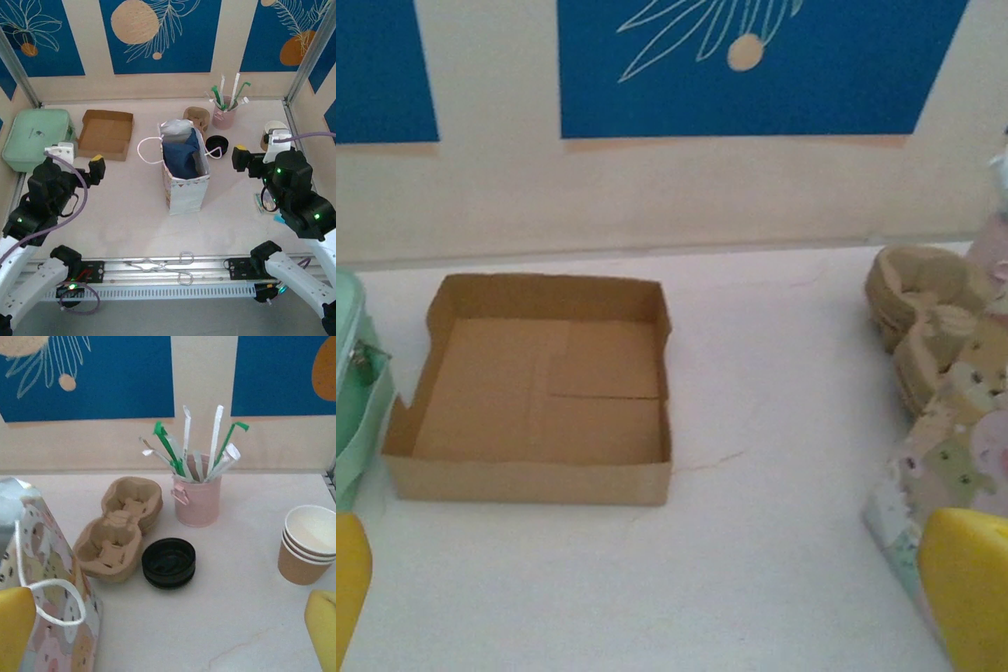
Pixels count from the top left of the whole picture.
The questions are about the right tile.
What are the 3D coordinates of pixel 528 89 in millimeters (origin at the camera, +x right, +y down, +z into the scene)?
(-142, -245, 535)

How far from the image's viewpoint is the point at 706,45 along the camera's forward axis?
54.6cm

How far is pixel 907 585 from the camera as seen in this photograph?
39.5 cm

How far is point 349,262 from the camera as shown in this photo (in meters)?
0.620

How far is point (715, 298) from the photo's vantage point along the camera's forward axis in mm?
613

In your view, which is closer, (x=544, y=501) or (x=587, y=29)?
(x=544, y=501)

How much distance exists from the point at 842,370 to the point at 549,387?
285 millimetres

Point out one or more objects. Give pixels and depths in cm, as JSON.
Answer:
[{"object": "cardboard tray", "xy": [534, 393], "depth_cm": 48.6}]

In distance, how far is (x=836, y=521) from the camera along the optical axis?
43.4cm

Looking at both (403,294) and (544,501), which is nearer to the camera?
(544,501)

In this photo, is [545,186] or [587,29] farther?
[545,186]

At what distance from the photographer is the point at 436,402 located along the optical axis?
18.41 inches

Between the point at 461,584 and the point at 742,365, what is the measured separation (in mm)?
312

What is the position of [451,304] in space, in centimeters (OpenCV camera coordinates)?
(-21.4, -3.1, 52.1)

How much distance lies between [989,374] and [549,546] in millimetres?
301

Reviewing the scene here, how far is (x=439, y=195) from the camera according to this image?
59.1 cm

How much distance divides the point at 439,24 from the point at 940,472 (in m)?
0.539

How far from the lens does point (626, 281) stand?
52.8 centimetres
